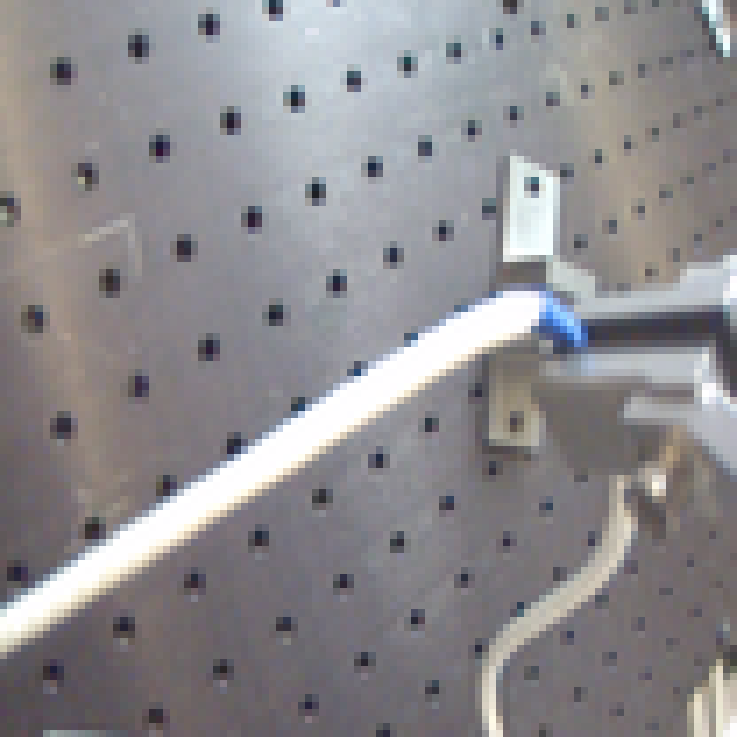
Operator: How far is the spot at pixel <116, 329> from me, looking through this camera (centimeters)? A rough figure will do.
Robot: 21 centimeters
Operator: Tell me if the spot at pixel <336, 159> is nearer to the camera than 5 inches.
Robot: No
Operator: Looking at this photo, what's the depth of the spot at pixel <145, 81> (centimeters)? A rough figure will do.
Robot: 22 centimeters
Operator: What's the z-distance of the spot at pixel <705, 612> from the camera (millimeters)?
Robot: 390 millimeters
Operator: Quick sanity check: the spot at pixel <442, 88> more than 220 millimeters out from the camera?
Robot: Yes
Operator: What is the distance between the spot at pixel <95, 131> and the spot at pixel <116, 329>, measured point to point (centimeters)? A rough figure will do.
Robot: 4 centimeters
